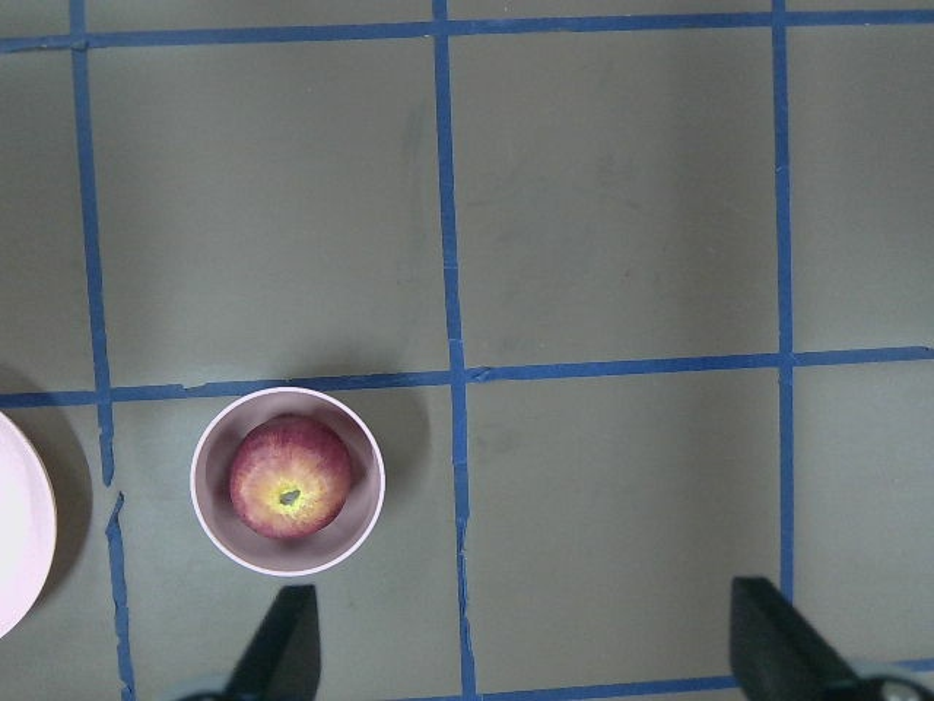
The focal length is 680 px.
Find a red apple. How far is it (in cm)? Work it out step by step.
Location: (289, 468)
Endpoints: (290, 415), (290, 538)
Span in pixels = 538 − 415 = 123 px
Actual span ≈ 7.8 cm
Distance = focal length × actual span / span in pixels = 680 × 7.8 / 123 = 43.1 cm
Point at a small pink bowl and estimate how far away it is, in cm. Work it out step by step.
Location: (307, 555)
Endpoints: (190, 481), (384, 481)
Span in pixels = 384 − 190 = 194 px
Actual span ≈ 12.1 cm
Distance = focal length × actual span / span in pixels = 680 × 12.1 / 194 = 42.4 cm
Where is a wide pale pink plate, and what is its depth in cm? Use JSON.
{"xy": [26, 504], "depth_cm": 46.4}
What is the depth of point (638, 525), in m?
0.492
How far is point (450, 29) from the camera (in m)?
0.463
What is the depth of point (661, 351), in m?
0.484
